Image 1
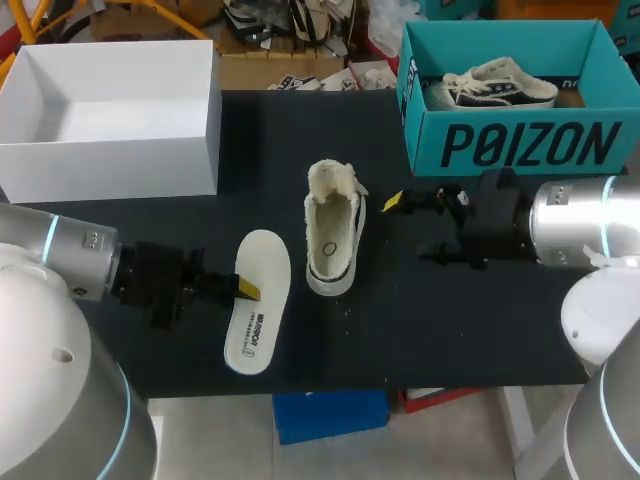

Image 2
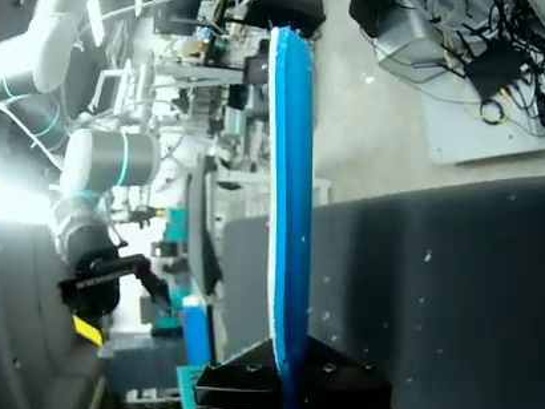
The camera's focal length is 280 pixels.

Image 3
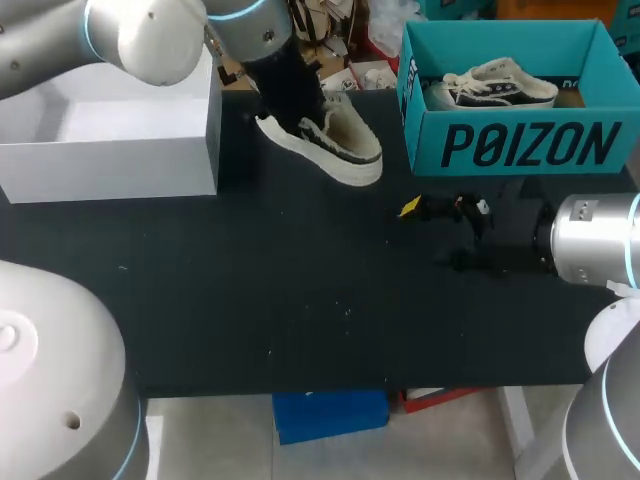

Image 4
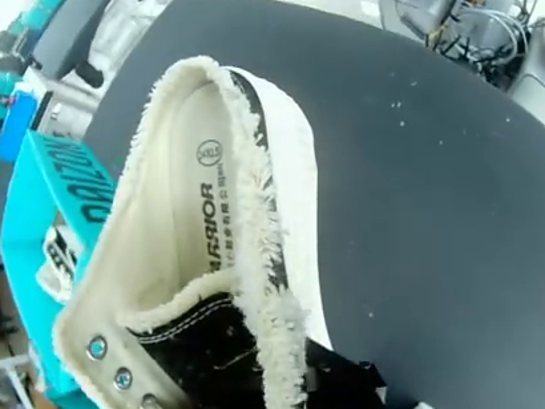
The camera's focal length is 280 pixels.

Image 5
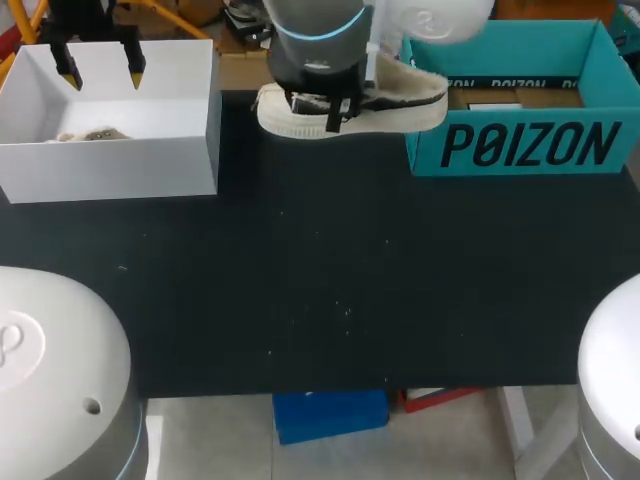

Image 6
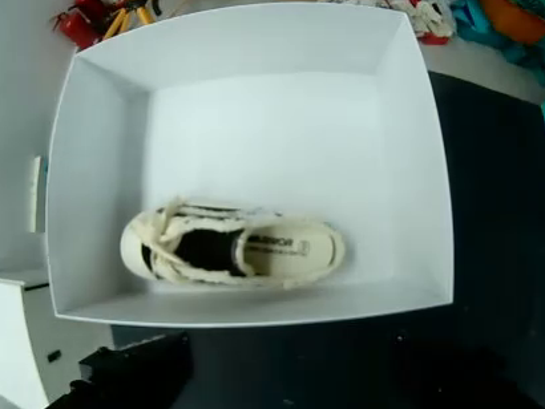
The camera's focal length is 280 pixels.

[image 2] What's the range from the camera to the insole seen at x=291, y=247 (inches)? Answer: Approximately 2.8 inches.
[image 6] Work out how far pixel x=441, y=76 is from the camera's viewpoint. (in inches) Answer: Estimated at 14.2 inches.
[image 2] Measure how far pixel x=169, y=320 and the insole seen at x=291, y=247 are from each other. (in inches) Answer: Around 80.5 inches.
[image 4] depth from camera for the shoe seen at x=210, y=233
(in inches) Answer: Looks like 4.8 inches.
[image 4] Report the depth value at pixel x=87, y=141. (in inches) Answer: It's about 20.5 inches away.
